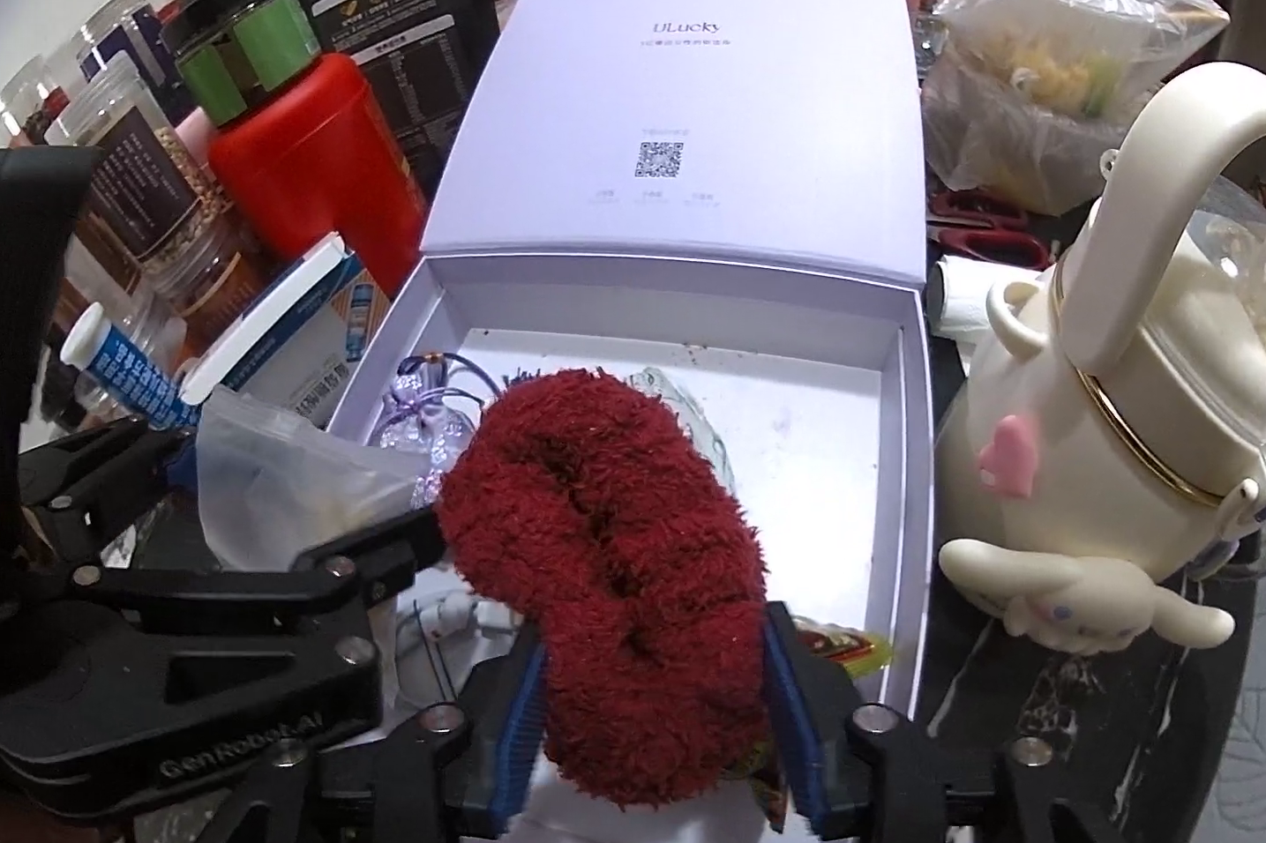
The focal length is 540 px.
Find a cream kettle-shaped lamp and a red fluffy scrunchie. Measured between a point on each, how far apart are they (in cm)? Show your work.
Cream kettle-shaped lamp: at (1118, 490), depth ≈ 9.0 cm
Red fluffy scrunchie: at (583, 514), depth ≈ 11.9 cm
Offset across the image ≈ 12.0 cm
Depth offset = 11.9 − 9.0 = 2.9 cm
Straight-line distance = √(offset across the image² + depth offset²) = √(12.0² + 2.9²) = 12.3 cm
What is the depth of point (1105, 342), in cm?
7.9
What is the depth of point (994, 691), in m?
0.169
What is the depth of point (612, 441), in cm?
12.0
